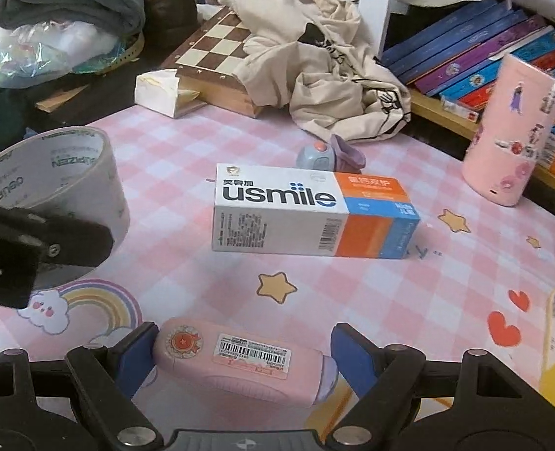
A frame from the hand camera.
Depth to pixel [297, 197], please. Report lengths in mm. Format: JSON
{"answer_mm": 241}

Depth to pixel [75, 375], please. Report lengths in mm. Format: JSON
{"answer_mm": 69}

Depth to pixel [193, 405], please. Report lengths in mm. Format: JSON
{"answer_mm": 163}

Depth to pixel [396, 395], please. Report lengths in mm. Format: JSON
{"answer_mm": 69}

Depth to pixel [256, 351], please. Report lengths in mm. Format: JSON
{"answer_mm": 123}

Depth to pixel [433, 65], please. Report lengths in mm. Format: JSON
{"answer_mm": 469}

